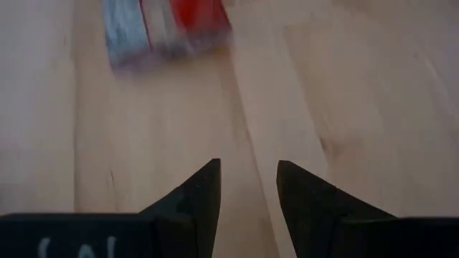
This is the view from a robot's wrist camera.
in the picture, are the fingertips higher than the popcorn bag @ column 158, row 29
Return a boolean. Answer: False.
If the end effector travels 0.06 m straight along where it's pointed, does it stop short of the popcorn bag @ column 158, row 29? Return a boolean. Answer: True
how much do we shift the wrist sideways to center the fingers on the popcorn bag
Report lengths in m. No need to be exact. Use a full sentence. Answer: Seen from the wrist camera, the popcorn bag is offset from the fingertips by 0.07 m to the left.
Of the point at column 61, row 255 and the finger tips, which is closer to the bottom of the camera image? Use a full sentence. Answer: The point at column 61, row 255 is closer to the bottom edge than the finger tips.
